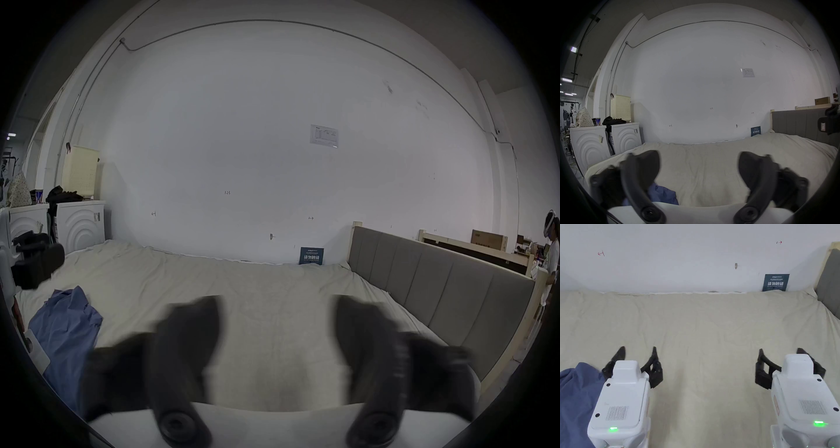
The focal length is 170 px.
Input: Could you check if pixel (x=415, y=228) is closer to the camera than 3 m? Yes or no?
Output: Yes.
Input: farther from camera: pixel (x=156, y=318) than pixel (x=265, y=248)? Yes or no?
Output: No.
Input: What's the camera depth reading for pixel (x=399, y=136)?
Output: About 1.156 m.
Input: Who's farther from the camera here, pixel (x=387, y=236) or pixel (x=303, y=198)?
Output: That would be pixel (x=303, y=198).
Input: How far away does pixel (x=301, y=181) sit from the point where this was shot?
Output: It's 1.153 m away.
